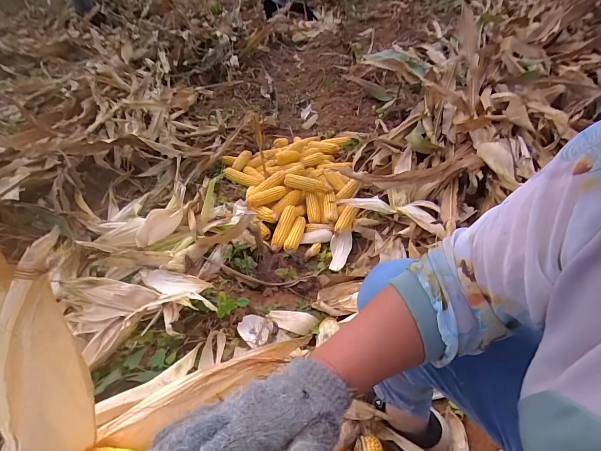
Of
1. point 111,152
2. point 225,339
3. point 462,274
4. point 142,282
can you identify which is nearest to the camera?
point 462,274

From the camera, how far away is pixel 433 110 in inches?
62.00

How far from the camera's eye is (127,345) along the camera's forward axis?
33.36 inches

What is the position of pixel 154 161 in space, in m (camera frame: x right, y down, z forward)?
(-0.766, -0.334, 1.764)

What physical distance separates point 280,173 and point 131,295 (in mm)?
741

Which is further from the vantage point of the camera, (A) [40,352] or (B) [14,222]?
(B) [14,222]

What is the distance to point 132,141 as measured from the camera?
60.95 inches

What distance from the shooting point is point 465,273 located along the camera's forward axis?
0.34m

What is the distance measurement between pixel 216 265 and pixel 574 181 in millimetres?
970

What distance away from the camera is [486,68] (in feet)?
5.64

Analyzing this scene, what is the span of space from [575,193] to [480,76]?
1835 millimetres

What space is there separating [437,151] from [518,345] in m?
1.11

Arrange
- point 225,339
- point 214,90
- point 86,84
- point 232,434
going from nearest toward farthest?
point 232,434
point 225,339
point 86,84
point 214,90

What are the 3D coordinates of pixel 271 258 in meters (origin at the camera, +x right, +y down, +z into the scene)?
(-0.101, 0.112, 1.158)

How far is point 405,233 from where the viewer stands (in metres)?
1.11

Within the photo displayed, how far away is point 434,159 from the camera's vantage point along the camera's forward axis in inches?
53.68

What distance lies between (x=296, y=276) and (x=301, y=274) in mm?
21

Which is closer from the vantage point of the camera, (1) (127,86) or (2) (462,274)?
(2) (462,274)

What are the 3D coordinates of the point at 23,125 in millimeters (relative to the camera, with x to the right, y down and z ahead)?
(-1686, -607, 2052)

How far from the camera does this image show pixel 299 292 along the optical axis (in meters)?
1.08

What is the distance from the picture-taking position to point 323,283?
108.4 centimetres

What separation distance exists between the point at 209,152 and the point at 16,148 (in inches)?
35.58

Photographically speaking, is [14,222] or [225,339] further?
[14,222]
